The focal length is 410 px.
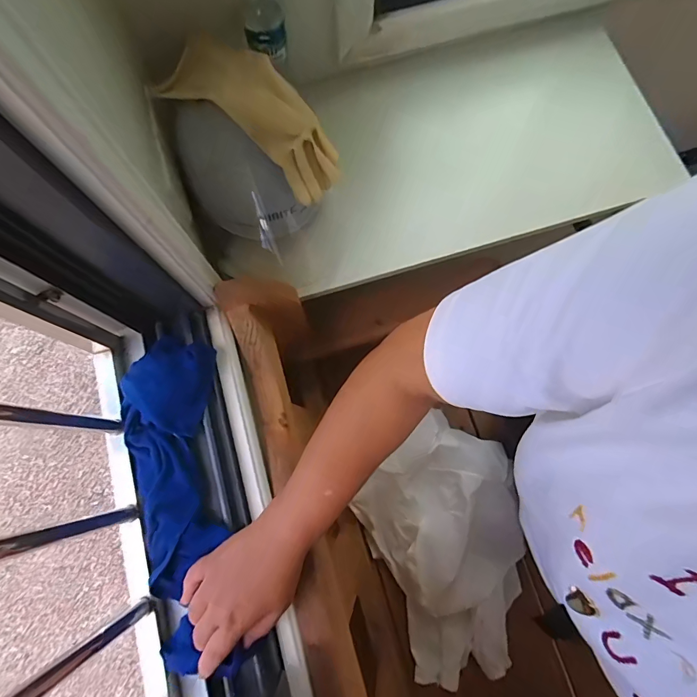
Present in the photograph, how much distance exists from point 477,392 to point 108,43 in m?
0.70

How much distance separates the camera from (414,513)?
2.686ft

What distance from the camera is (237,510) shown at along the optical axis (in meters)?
0.48

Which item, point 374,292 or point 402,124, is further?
point 402,124

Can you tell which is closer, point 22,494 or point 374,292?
point 374,292

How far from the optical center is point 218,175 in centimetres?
57.7

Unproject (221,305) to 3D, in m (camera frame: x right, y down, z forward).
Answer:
(-0.165, -0.056, 0.533)

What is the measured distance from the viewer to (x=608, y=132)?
0.77 metres

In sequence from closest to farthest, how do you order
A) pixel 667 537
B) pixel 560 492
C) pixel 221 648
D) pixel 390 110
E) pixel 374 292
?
1. pixel 667 537
2. pixel 560 492
3. pixel 221 648
4. pixel 374 292
5. pixel 390 110

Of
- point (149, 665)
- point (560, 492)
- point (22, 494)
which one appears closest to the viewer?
point (560, 492)

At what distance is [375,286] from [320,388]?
29.7cm

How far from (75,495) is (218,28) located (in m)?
1.52

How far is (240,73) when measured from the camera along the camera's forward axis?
0.52m

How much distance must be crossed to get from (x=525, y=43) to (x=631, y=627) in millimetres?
882

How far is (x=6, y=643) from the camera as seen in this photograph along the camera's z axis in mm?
1363

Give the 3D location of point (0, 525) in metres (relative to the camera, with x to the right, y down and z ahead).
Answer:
(-1.208, 0.615, 1.424)

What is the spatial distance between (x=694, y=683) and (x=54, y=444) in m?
1.80

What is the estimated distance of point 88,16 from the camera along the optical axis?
556mm

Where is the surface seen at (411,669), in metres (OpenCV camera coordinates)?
(0.125, 0.634, 0.811)

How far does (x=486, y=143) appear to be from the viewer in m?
0.84

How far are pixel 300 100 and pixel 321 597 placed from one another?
0.62 m

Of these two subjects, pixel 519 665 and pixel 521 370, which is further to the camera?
pixel 519 665

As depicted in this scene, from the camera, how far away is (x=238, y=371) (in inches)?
20.89
